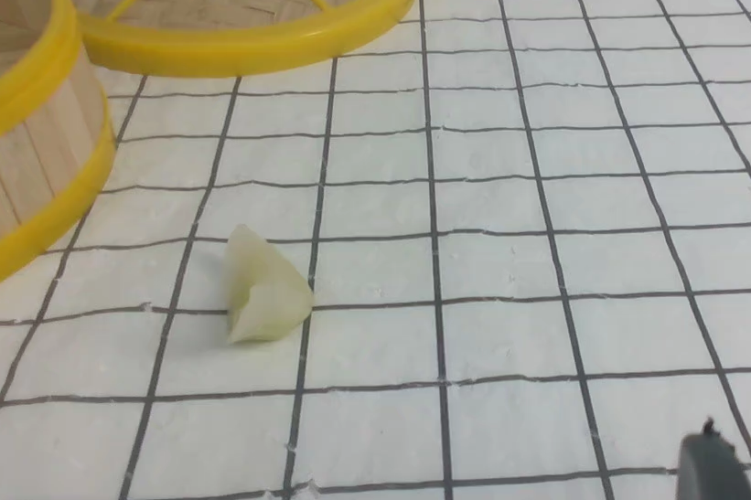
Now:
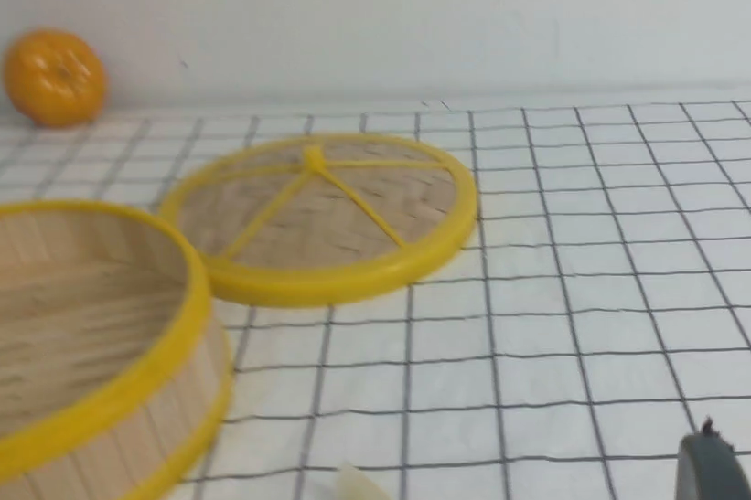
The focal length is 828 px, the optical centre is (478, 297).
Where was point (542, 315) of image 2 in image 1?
[489, 90]
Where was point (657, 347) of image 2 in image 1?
[617, 122]
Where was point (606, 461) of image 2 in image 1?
[553, 235]
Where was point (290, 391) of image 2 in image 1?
[183, 162]
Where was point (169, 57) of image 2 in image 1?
out of view
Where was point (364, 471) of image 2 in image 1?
[267, 242]
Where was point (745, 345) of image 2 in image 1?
[719, 120]
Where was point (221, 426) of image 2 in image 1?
[97, 196]
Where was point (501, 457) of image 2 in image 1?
[431, 231]
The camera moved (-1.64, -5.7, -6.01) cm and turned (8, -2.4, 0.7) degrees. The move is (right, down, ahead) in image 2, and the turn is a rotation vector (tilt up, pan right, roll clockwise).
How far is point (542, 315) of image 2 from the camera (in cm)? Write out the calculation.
In image 1: (489, 90)
Lens distortion: small
With the camera's turn undone = (489, 90) rotated by (-8, 2.4, -0.7) degrees = (521, 209)
Shift in y = 209 − 315 = -106 px
Pixels from centre = 209 − 297 = -88 px
Depth = (focal length × move down − pixels from centre × move ahead) ÷ shift = (828 × (-5.7) − (-88) × (-6.01)) ÷ (-106) = (-4719.6 − 528.88) ÷ (-106) = -5248.48 ÷ (-106) = 49.5 cm
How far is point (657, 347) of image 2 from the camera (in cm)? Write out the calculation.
In image 1: (617, 122)
Lens distortion: small
With the camera's turn undone = (617, 122) rotated by (-8, 2.4, -0.7) degrees = (648, 237)
Shift in y = 237 − 347 = -110 px
Pixels from centre = 237 − 297 = -60 px
Depth = (focal length × move down − pixels from centre × move ahead) ÷ shift = (828 × (-5.7) − (-60) × (-6.01)) ÷ (-110) = (-4719.6 − 360.6) ÷ (-110) = -5080.2 ÷ (-110) = 46.2 cm
